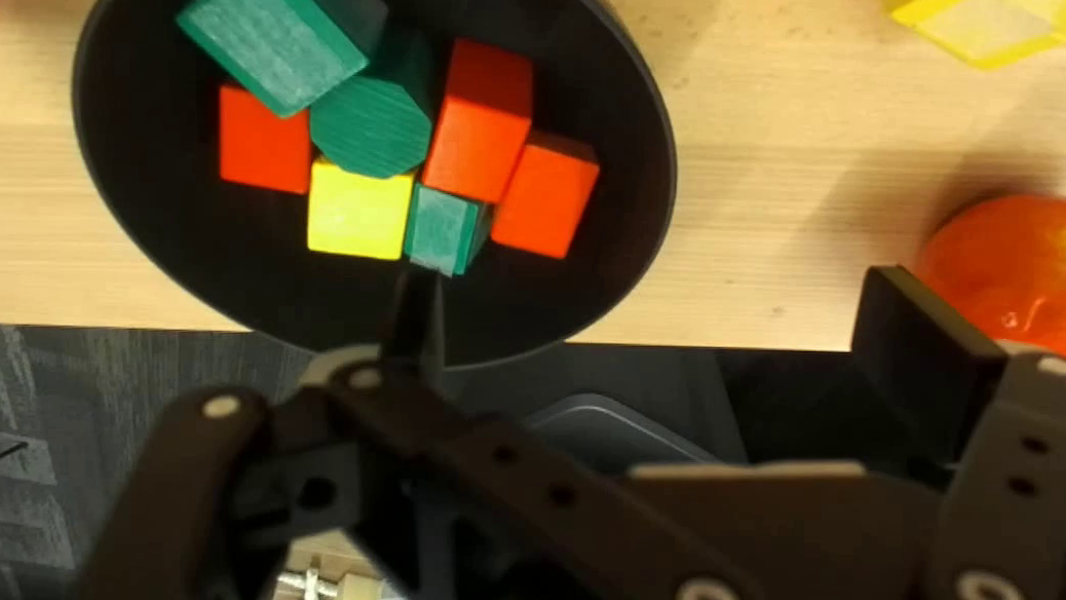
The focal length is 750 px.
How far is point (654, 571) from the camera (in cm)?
6.9
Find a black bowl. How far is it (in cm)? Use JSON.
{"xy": [151, 111], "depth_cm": 22.6}
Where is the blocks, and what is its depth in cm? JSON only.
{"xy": [360, 211], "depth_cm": 26.2}
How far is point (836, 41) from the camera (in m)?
0.252
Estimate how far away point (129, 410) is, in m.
2.120
